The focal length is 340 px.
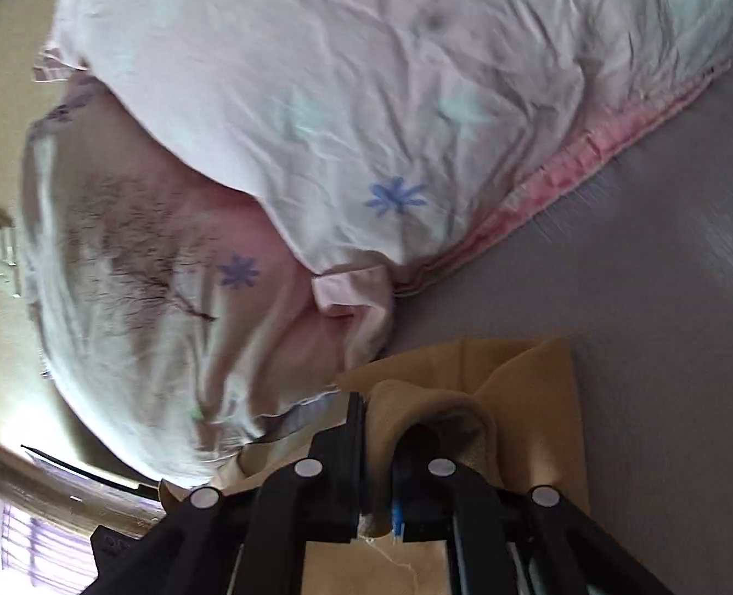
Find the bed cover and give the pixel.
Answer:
(678, 346)

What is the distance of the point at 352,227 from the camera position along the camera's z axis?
0.16 metres

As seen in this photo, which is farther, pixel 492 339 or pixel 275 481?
pixel 492 339

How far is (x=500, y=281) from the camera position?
0.16 m

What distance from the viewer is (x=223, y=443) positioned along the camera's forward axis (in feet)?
0.92

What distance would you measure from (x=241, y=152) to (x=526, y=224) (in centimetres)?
14.4

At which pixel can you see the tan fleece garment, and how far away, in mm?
(530, 401), 102 mm

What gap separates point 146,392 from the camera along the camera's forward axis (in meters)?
0.24

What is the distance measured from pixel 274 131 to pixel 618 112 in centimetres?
16.0

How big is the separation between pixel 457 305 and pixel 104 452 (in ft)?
3.66

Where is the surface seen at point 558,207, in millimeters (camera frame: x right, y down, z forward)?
(98, -48, 150)

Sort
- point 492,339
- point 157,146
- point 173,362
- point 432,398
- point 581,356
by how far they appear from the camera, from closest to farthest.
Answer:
1. point 432,398
2. point 581,356
3. point 492,339
4. point 157,146
5. point 173,362

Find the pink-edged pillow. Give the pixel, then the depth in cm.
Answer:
(322, 100), 10.4 cm

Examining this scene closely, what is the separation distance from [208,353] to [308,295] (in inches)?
3.33

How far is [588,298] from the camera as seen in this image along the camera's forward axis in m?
0.12

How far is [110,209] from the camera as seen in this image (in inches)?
6.65

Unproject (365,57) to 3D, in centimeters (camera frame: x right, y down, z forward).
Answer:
(-0.1, -7.9, 9.0)

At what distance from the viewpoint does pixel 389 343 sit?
0.21m

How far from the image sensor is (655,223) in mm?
103

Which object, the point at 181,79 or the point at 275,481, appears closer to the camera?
the point at 275,481
